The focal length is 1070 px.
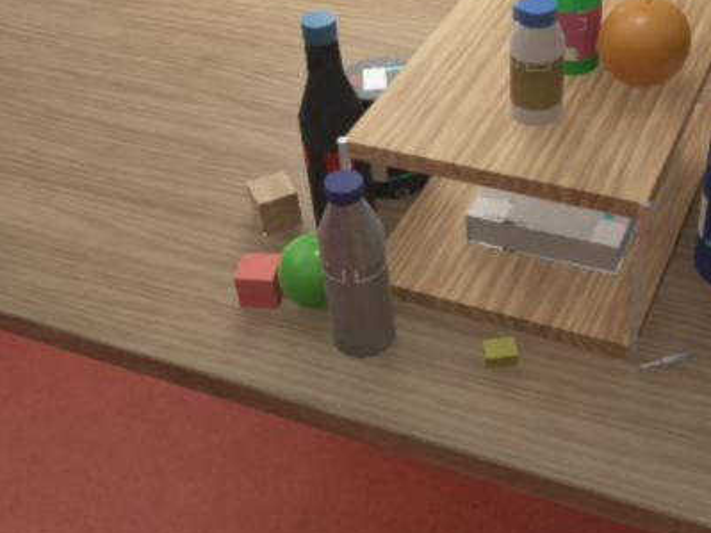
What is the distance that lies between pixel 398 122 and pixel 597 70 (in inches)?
7.21

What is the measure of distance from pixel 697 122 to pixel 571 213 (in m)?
0.238

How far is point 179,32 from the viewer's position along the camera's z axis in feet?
4.537

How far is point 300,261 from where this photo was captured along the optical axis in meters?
0.923

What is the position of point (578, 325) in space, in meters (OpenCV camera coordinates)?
(0.188, 0.050, 0.892)

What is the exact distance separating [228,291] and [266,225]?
8.5cm

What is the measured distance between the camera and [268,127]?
1.197m

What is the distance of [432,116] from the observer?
88.2 cm

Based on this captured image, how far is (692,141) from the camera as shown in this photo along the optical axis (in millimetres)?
1070

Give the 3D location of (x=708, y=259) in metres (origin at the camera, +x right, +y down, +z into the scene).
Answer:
(0.308, -0.006, 0.915)

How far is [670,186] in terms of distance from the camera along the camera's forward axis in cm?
101.9

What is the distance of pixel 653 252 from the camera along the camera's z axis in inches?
37.44

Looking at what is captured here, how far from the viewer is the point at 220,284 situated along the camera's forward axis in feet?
3.298

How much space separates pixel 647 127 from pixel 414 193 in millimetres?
298
